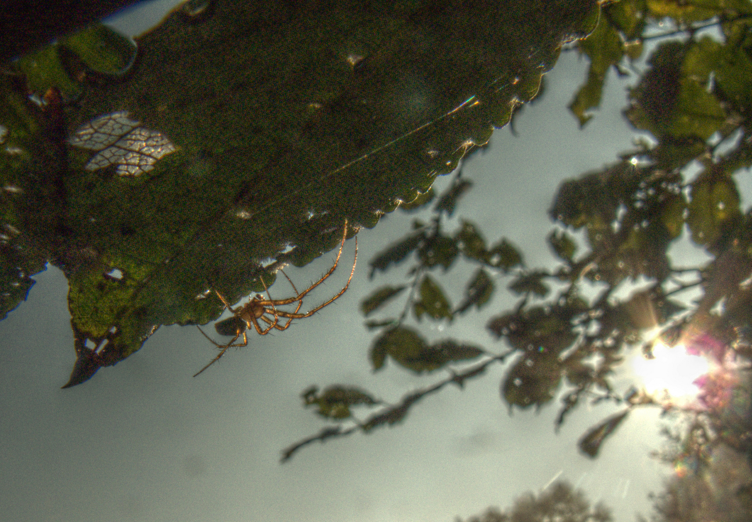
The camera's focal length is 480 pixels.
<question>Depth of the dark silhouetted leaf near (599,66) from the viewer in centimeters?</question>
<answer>20.9cm</answer>
